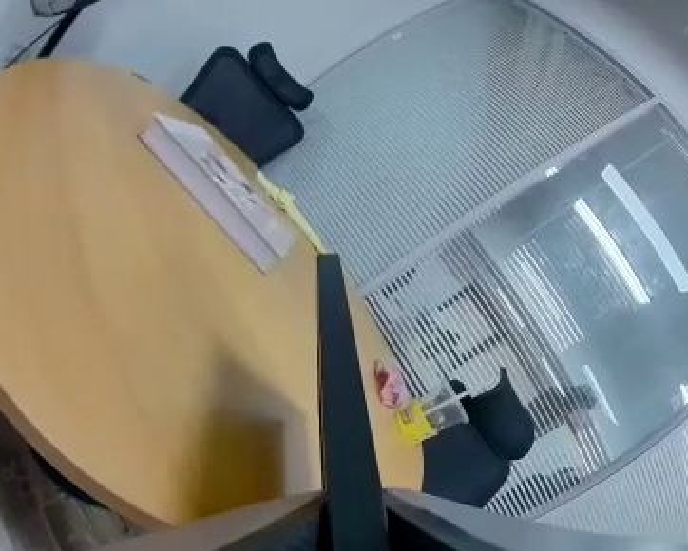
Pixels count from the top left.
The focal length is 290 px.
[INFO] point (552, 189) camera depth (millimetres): 962
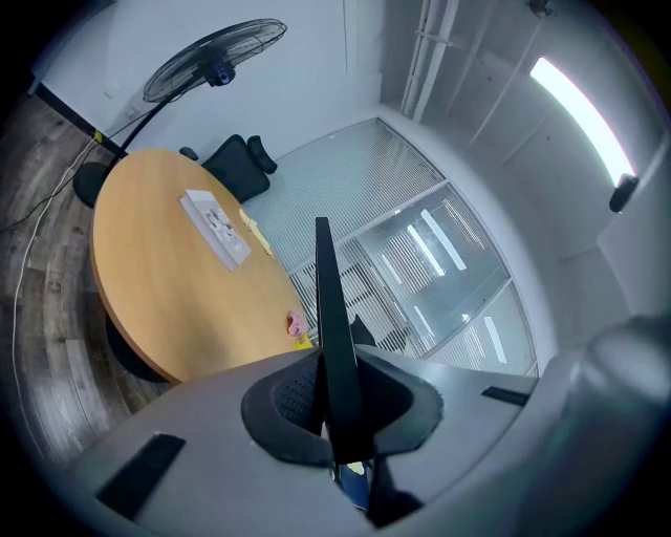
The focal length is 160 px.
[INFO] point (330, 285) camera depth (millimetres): 109
